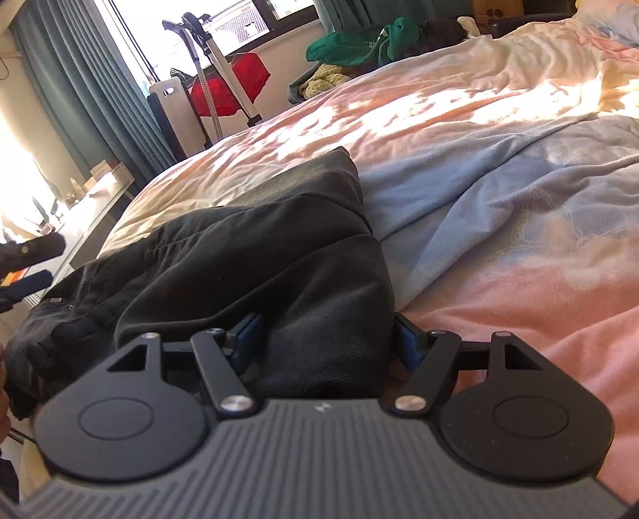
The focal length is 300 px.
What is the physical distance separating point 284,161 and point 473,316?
33.4 centimetres

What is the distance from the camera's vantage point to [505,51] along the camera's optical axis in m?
0.397

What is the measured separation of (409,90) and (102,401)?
19.90 inches

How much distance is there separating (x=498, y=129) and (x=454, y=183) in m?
0.113

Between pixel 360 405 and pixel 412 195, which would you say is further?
pixel 412 195

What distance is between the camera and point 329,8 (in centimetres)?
113.5

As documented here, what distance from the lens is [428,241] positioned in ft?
0.634

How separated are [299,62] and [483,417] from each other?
1.828 metres

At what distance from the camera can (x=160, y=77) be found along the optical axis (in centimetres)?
150.6

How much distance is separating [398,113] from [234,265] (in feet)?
1.071

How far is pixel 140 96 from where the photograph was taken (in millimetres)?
1355

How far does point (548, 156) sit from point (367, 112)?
0.928ft

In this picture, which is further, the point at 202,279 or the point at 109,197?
the point at 109,197

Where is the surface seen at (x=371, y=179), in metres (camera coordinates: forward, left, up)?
(0.275, -0.044, 0.068)

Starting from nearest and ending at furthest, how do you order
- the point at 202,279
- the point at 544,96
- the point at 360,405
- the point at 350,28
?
the point at 360,405 → the point at 202,279 → the point at 544,96 → the point at 350,28

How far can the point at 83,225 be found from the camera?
1122mm

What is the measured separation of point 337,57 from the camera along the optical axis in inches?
47.38

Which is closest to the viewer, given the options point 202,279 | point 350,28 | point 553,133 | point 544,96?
point 202,279

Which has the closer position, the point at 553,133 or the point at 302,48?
the point at 553,133

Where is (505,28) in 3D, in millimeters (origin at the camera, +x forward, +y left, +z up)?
(682, -646, 794)

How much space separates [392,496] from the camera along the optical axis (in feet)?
0.123

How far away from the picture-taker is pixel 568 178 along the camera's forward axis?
0.163m

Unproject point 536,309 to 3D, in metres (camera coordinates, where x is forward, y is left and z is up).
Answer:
(0.123, -0.110, -0.031)
